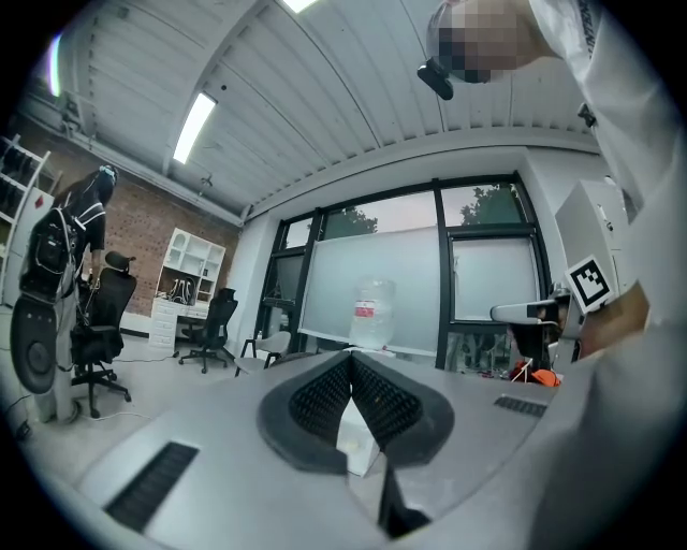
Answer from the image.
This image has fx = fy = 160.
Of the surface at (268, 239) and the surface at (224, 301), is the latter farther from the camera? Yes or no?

no

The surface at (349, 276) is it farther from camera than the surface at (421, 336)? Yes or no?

yes

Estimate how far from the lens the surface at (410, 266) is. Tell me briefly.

That's 1.54m.

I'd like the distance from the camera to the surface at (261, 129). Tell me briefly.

Approximately 1.39m.

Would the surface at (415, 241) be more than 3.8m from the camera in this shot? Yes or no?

no

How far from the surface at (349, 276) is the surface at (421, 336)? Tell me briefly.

The distance is about 1.00m.

